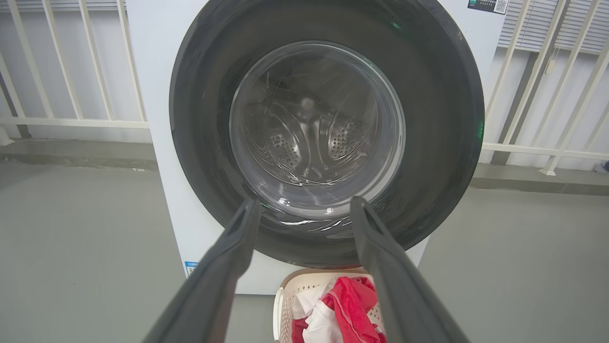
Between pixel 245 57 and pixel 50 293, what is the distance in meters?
0.819

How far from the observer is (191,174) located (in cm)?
42.5

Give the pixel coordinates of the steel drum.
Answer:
(309,133)

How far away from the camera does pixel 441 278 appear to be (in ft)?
2.296

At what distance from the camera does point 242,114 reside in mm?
429

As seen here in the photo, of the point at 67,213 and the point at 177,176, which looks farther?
the point at 67,213

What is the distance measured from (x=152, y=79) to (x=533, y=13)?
1.738 m

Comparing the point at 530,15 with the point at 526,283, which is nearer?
the point at 526,283

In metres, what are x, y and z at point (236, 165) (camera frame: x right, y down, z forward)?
(-0.131, 0.000, 0.452)

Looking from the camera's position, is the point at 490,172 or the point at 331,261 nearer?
the point at 331,261

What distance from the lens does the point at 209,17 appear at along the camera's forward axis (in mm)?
319

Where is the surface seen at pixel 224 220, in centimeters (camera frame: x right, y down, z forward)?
(-15.8, 10.9, 45.9)

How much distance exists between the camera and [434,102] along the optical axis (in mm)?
347

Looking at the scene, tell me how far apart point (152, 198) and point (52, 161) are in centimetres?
78.5

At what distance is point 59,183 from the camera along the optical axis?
108.7 cm

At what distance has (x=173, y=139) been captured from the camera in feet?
1.314

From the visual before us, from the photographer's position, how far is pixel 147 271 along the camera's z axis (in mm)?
675

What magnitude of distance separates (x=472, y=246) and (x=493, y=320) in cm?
30.1
